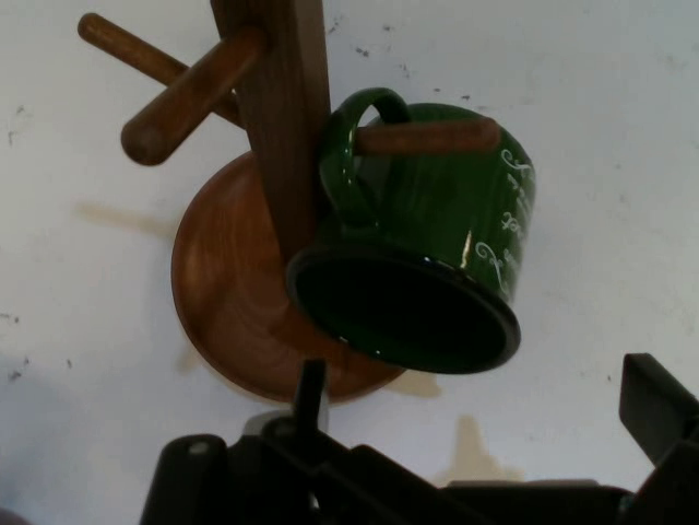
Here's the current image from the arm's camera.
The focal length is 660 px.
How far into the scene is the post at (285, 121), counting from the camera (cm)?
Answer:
That's 20 cm.
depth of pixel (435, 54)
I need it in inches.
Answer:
17 in or so.
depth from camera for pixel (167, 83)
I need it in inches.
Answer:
About 9 in from the camera.
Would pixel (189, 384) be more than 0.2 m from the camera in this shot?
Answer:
yes
